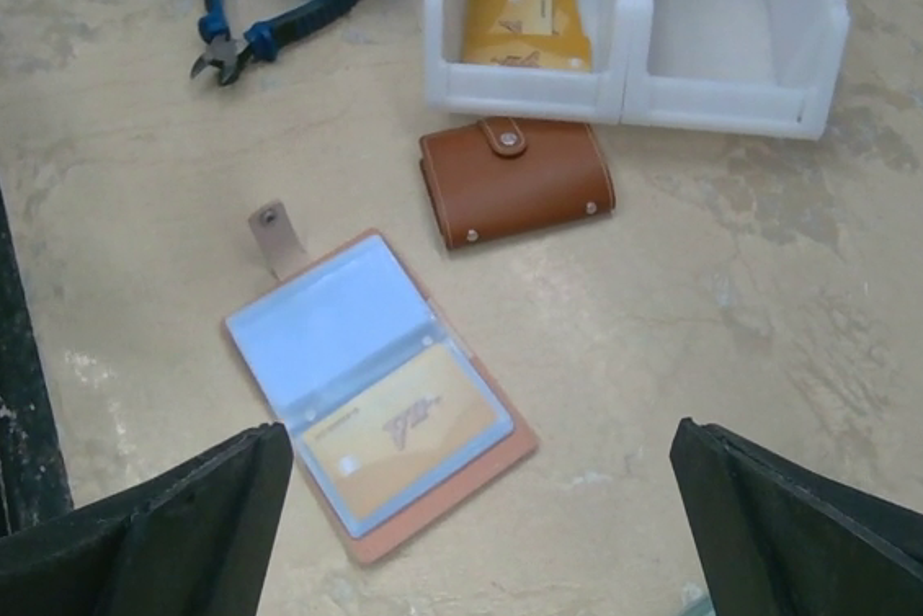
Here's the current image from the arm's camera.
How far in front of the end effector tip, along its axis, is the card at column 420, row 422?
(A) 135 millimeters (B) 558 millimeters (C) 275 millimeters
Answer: A
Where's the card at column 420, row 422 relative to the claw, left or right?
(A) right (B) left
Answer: B
